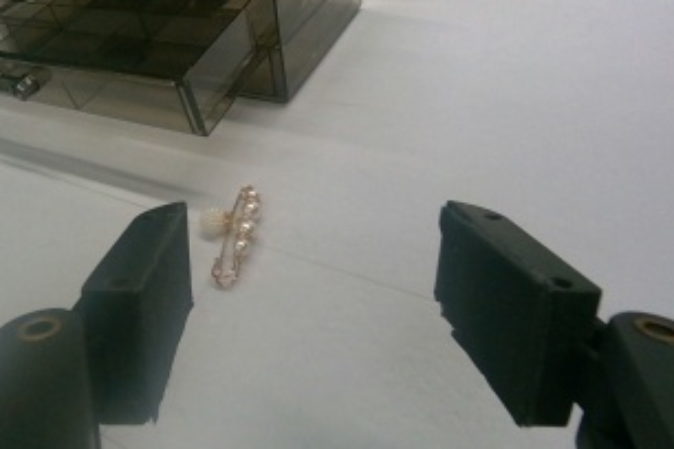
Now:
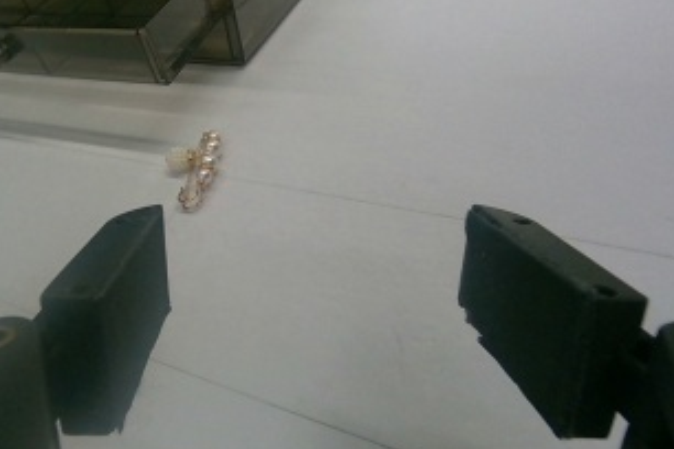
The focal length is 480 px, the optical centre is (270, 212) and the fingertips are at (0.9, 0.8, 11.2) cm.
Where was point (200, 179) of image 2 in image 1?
[237, 251]
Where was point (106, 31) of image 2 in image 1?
[141, 80]
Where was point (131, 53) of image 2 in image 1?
[167, 100]
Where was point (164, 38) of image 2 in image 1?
[204, 77]
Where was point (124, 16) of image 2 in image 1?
[160, 44]
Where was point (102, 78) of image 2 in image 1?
[134, 120]
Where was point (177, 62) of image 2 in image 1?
[216, 110]
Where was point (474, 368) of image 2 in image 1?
out of view
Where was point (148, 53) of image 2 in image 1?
[186, 105]
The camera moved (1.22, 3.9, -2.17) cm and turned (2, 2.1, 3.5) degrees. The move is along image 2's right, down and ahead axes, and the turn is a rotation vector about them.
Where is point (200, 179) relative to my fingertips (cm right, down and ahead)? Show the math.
Same point in image 1: (237, 251)
Lens distortion: small
With the camera's turn undone = (237, 251) rotated by (-2, -2.1, -3.5) degrees = (222, 271)
Shift in y = 271 - 179 = 92 px
Pixels from centre = 271 - 212 = 59 px
Depth = (focal length · move down - pixels from centre · move ahead) / shift = (480 · 3.9 - 59 · (-2.17)) / 92 = (1872 - (-128.03)) / 92 = 2000.03 / 92 = 21.7 cm
Right of the camera = (x - centre x) · depth / focal length = (200 - 270) · 21.7 / 480 = -3.2 cm
Down from the camera = (y - centre y) · depth / focal length = (179 - 212) · 21.7 / 480 = -1.5 cm
Offset = (right, down, depth) - fingertips = (-3.2, -1.5, 21.7) - (0.9, 0.8, 11.2) = (-4.1, -2.3, 10.5) cm
Is that point where the fingertips would close? no
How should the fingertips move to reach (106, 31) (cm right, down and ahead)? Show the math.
Same point in image 1: (141, 80)
Lens distortion: small
With the camera's turn undone = (141, 80) rotated by (-2, -2.1, -3.5) degrees = (116, 105)
Shift in y = 105 - 31 = 74 px
Pixels from centre = 105 - 212 = -107 px
Depth = (focal length · move down - pixels from centre · move ahead) / shift = (480 · 3.9 - (-107) · (-2.17)) / 74 = (1872 - 232.19) / 74 = 1639.81 / 74 = 22.2 cm
Right of the camera = (x - centre x) · depth / focal length = (106 - 270) · 22.2 / 480 = -7.6 cm
Down from the camera = (y - centre y) · depth / focal length = (31 - 212) · 22.2 / 480 = -8.4 cm
Offset = (right, down, depth) - fingertips = (-7.6, -8.4, 22.2) - (0.9, 0.8, 11.2) = (-8.5, -9.2, 11.0) cm
Is that point where the fingertips would close? no
